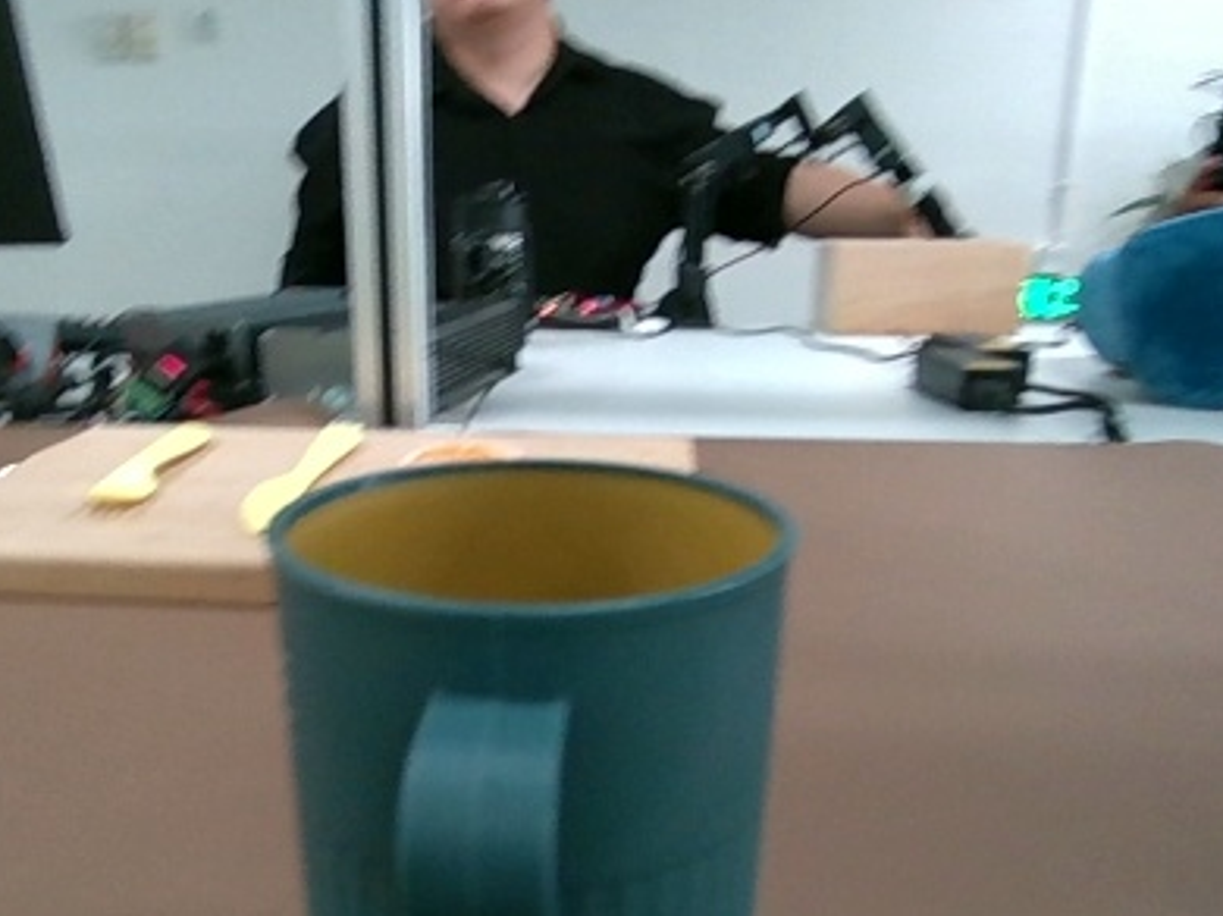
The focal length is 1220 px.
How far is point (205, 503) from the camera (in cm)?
51.1
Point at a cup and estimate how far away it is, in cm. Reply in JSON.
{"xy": [531, 644], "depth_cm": 15.5}
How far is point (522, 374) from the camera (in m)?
1.03
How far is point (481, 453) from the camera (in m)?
0.58
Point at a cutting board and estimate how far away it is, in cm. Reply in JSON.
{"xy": [10, 534], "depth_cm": 47.3}
